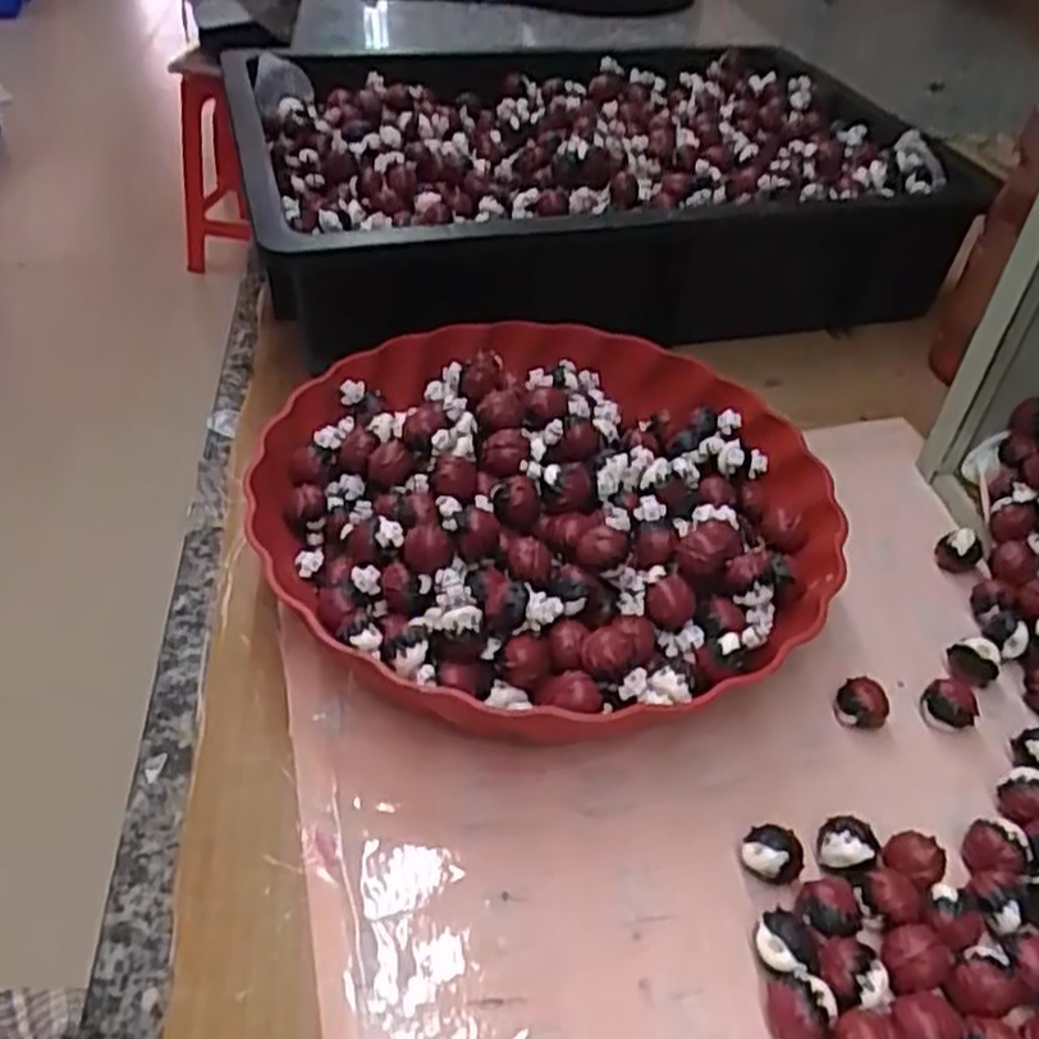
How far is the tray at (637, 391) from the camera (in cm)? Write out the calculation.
Endpoints: (243, 532), (849, 532)
Physical size ≈ 26.7 cm
Size in the image = 849 - 243 = 606 px
Focal length ≈ 910 px
Depth = focal length × physical size / size in the image = 910 × 26.7 / 606 = 40.1 cm
